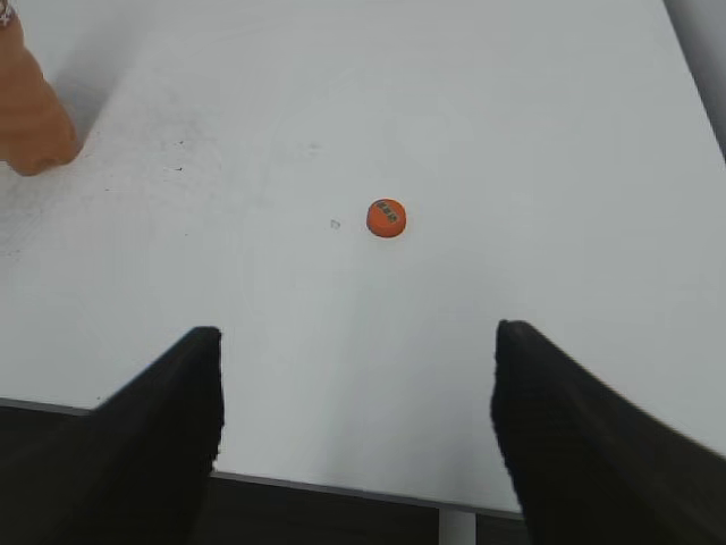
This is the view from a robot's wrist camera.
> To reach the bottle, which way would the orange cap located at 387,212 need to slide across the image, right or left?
Left
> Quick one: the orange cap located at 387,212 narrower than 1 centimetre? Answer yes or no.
No
